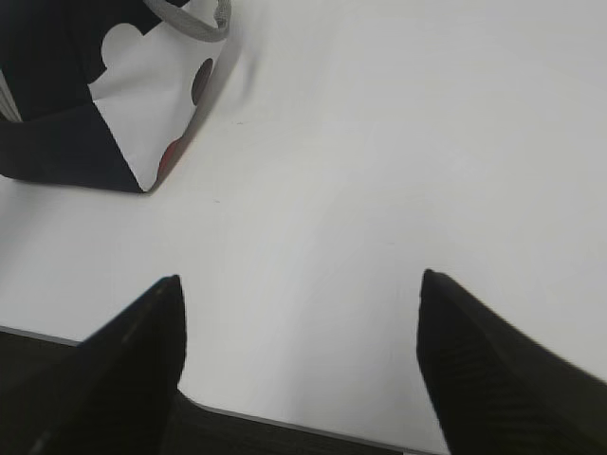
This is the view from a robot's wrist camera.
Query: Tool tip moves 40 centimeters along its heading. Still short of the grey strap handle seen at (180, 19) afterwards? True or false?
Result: false
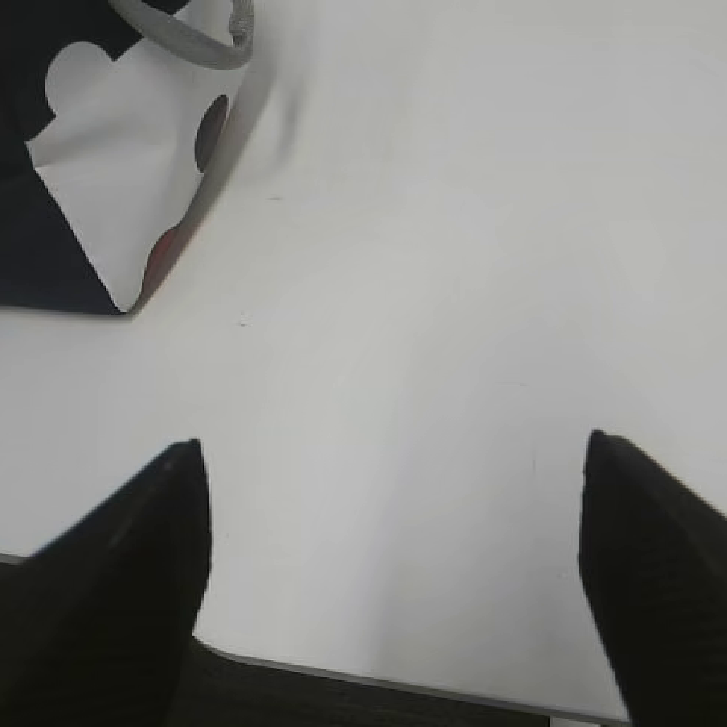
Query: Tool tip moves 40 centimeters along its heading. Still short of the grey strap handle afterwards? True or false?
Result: false
